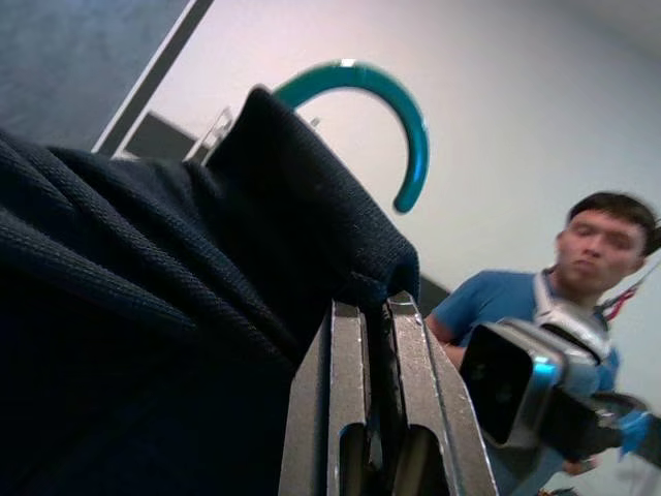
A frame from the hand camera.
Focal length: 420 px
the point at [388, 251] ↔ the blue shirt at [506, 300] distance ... 97.0 cm.
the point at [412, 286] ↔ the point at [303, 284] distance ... 2.6 cm.
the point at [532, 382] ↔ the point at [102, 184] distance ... 16.7 cm.
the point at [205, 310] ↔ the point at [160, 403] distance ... 2.8 cm.
